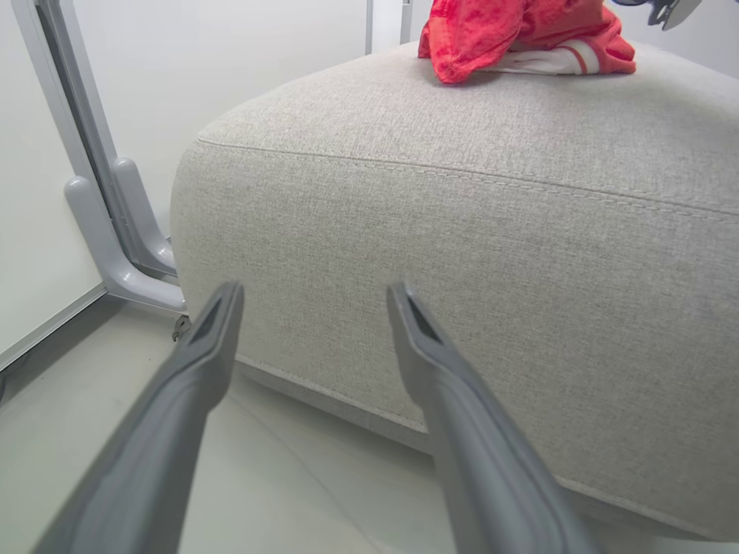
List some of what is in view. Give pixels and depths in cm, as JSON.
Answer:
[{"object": "grey frame post", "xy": [95, 193], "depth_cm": 49.2}]

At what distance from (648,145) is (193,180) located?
32.1 centimetres

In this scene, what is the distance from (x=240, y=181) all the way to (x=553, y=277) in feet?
0.736

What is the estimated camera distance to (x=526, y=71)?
1.058 ft

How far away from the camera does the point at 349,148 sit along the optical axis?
0.261 metres

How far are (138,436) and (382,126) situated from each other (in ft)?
0.821

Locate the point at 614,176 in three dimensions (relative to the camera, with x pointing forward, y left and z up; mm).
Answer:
(218, -134, 55)

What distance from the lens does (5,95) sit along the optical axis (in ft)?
1.177

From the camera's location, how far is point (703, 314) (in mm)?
207

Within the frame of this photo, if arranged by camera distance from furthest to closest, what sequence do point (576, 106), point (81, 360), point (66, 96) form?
point (81, 360) > point (66, 96) > point (576, 106)

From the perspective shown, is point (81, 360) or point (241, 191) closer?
point (241, 191)

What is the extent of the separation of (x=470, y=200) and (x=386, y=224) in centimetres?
5.3

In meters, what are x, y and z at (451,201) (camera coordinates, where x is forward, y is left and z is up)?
(0.235, -0.049, 0.046)

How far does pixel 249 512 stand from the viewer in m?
0.382

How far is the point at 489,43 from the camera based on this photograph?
0.285m

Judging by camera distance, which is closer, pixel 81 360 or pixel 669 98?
pixel 669 98

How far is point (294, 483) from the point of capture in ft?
1.341

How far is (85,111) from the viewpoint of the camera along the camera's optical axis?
1.482 feet
